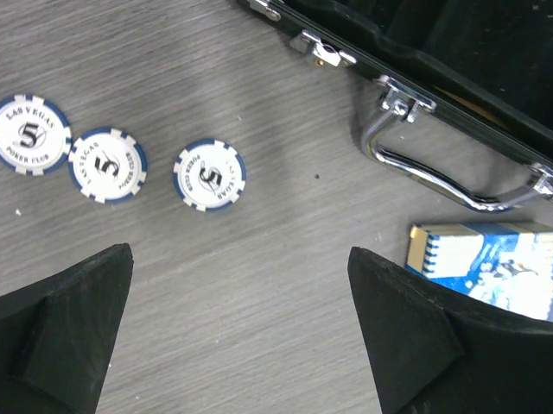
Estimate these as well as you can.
**Fingers closer to the case handle at (441, 177) or the blue card deck at (489, 264)?**
The case handle

